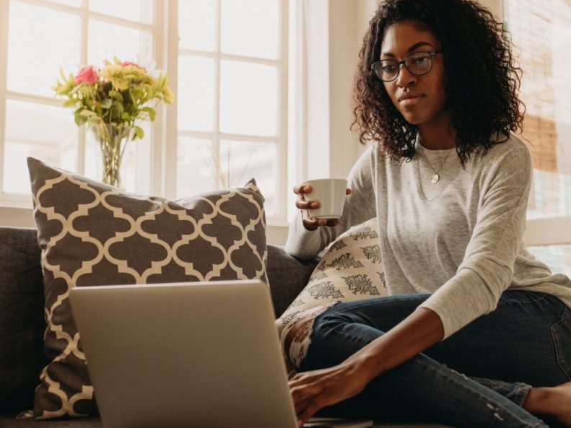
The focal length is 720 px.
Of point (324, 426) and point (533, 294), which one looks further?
point (533, 294)

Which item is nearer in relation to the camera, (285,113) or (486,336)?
(486,336)

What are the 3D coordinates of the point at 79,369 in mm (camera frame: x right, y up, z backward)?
(-392, -295, -1379)

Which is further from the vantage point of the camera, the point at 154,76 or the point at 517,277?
the point at 154,76

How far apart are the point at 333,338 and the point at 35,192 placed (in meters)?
0.68

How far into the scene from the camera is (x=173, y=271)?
149cm

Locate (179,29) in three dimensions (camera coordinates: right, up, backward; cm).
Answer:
(-43, 75, -294)

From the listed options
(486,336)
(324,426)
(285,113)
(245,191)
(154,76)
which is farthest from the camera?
(285,113)

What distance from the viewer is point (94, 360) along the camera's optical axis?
1.04m

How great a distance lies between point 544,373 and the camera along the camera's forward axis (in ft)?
4.61

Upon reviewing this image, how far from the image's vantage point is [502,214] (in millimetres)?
1378

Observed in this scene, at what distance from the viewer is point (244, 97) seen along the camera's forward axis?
10.1 feet

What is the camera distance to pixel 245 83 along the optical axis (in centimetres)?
308

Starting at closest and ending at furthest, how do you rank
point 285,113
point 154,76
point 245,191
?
1. point 245,191
2. point 154,76
3. point 285,113

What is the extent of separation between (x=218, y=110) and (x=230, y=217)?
55.7 inches

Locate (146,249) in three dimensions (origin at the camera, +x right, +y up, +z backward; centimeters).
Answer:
(-28, -7, -148)

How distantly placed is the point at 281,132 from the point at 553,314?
1820 millimetres

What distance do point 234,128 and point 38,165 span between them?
5.15ft

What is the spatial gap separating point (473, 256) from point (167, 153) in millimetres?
1686

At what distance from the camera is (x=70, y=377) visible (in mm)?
1368

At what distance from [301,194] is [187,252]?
296 mm

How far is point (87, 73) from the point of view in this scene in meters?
2.30

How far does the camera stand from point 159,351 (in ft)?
3.14
